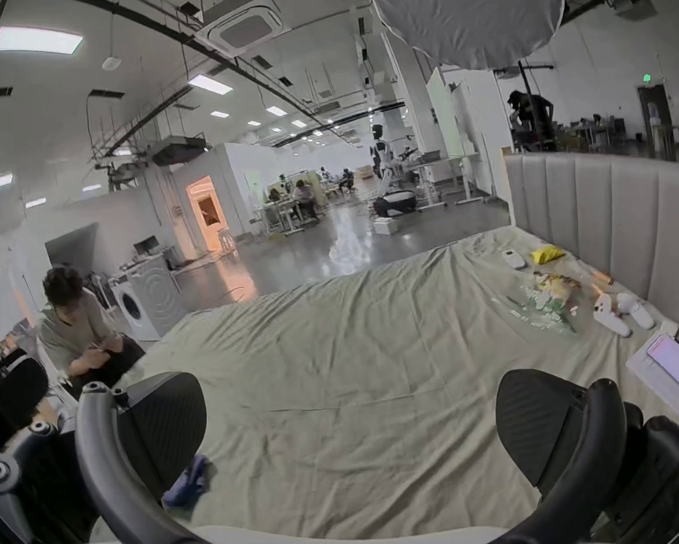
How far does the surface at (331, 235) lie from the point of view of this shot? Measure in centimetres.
444.5 cm.
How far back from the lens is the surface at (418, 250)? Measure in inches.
98.3 in.
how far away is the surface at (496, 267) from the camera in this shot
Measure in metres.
0.822 m.
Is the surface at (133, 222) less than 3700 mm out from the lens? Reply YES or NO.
NO.
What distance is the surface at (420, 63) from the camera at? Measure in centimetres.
451.6 cm.
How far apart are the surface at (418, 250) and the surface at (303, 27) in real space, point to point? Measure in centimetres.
648.8 cm.
